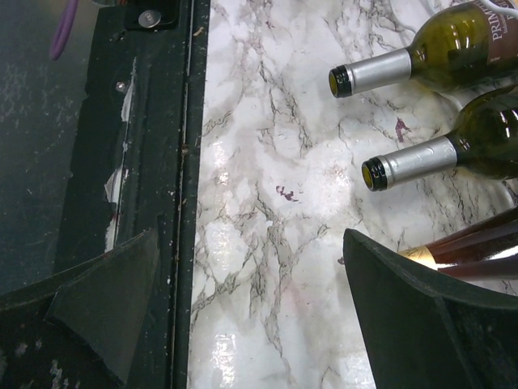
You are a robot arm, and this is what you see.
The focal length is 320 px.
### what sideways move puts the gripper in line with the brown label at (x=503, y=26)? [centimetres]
right 20.3

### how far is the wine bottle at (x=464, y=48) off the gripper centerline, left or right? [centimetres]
right 17.9

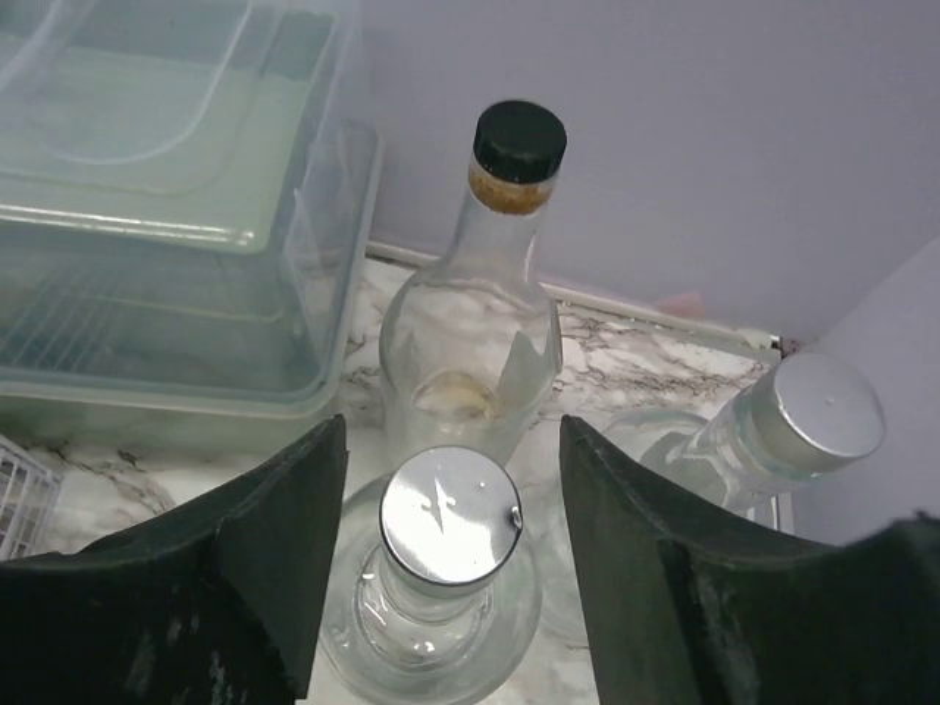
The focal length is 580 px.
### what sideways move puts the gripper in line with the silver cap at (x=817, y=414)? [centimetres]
right 9.8

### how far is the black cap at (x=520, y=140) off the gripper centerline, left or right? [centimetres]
right 2.0

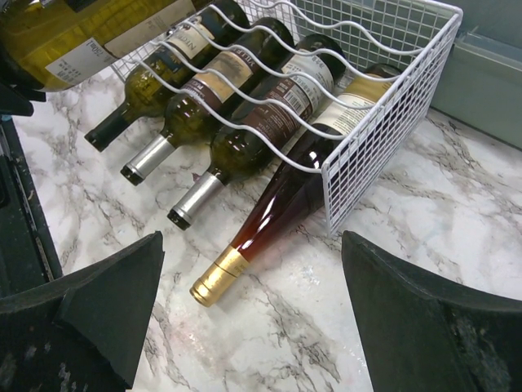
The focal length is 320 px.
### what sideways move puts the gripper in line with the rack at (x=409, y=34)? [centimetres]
right 15.6

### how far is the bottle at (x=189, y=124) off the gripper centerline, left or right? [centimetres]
left 8.5

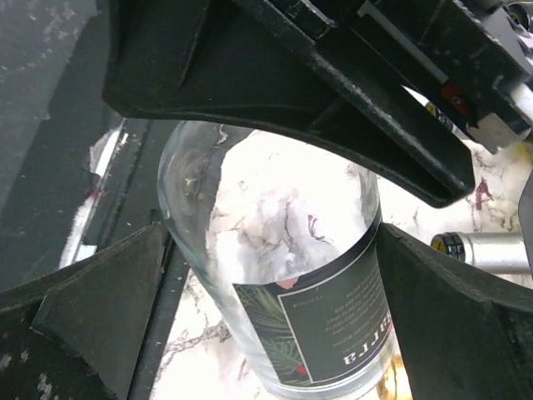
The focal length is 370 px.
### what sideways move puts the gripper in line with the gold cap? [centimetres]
right 7.2

